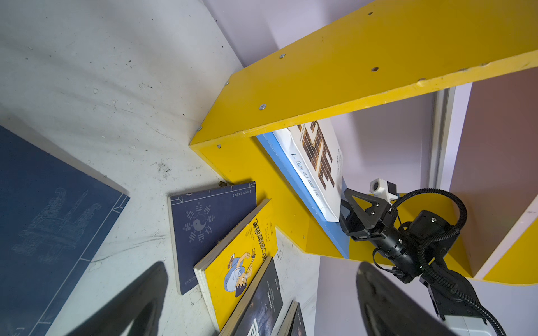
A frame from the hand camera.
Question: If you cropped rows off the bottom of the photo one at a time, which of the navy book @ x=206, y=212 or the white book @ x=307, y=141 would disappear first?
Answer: The navy book.

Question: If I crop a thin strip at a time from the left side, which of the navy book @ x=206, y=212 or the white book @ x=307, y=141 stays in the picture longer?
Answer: The white book.

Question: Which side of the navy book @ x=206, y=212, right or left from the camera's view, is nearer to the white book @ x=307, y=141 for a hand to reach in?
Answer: Right.

